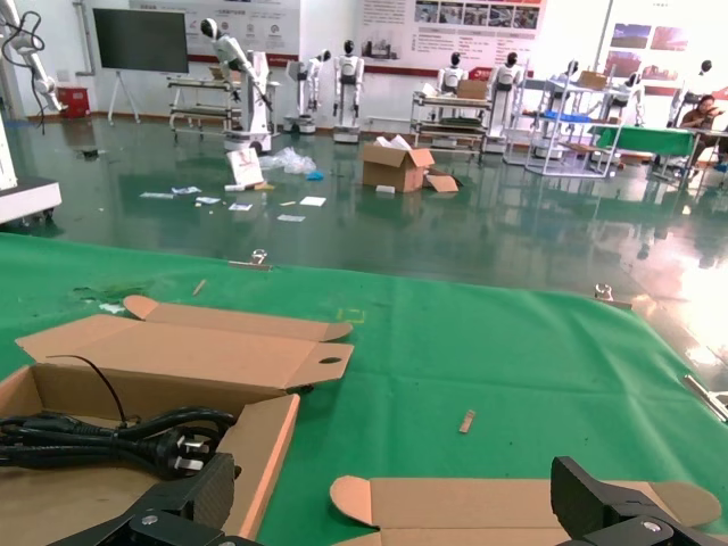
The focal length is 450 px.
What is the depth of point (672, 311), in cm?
232.6
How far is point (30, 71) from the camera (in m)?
4.86
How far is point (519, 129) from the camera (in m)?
5.32
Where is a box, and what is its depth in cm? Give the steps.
Position in the image: (395, 167)
Endpoints: (363, 166), (423, 171)
Size in the image = √((423 - 363)² + (171 - 166)²) = 60 px
Actual size ≈ 56.0 cm
Depth = focal length · actual size / size in the image = 450 · 56.0 / 60 = 420.0 cm
